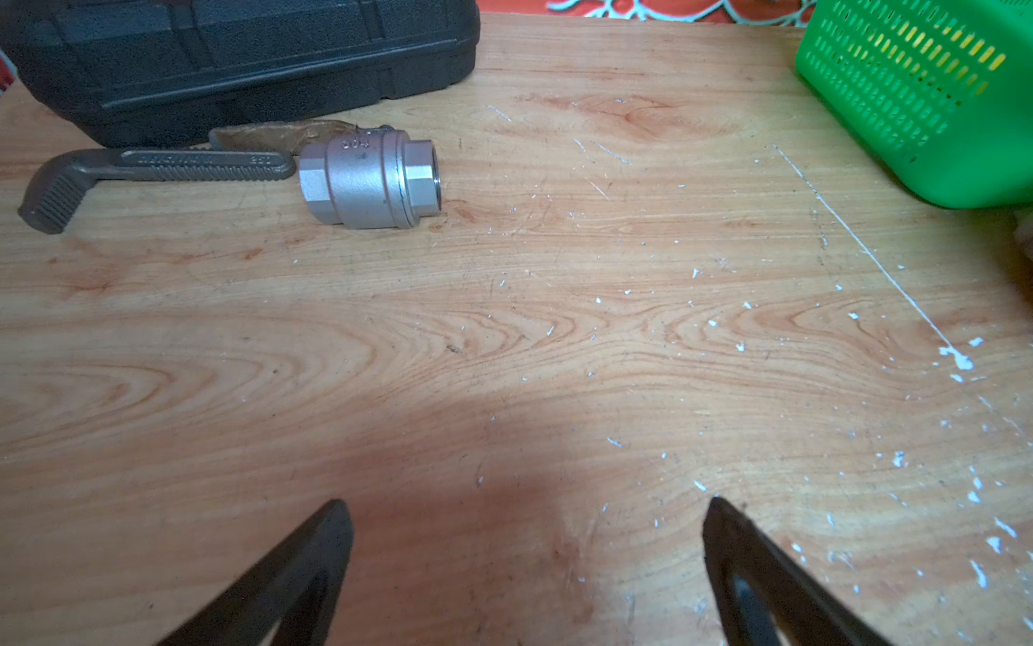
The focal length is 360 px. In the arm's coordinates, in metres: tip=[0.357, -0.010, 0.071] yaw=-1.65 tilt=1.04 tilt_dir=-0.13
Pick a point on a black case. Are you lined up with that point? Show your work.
Black case: pixel (224, 55)
Going straight down, the gripper lands at: (509, 532)
Offset right in the picture: about -0.164 m
Offset up in the picture: about 0.214 m
Picture right, in the arm's axes = (cos(yaw), sin(yaw)) = (cos(-1.65), sin(-1.65)) = (-0.079, -0.997)
Picture up, in the arm's axes = (-sin(yaw), cos(yaw)) = (0.997, -0.079)
Move = offset right * picture right + offset up * picture up = -0.164 * (-0.079, -0.997) + 0.214 * (0.997, -0.079) = (0.226, 0.147) m
Target = tip + move = (0.357, -0.010) + (0.226, 0.147) = (0.583, 0.137) m
Length of the move = sqrt(0.226^2 + 0.147^2) = 0.270 m
Lined up (within 0.02 m)? 0.270 >= 0.02, so no
